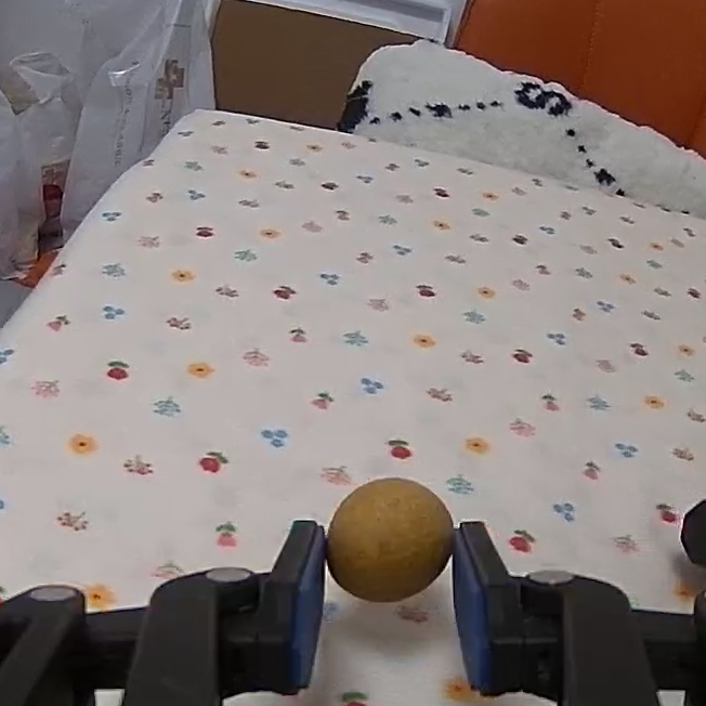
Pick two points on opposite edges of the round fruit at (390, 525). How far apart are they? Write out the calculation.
Physical size: about 2.5 cm
Edge pixels: (390, 479), (390, 602)
Size in pixels = 602 - 479 = 123 px
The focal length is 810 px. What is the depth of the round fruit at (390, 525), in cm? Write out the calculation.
Distance from the camera = focal length * physical size / size in pixels = 810 * 2.5 / 123 = 16.5 cm
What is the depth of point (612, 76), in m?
0.737
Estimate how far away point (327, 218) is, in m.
0.336
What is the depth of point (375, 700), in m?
0.176
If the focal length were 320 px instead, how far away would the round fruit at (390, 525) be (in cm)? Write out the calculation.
Distance from the camera = focal length * physical size / size in pixels = 320 * 2.5 / 123 = 6.5 cm
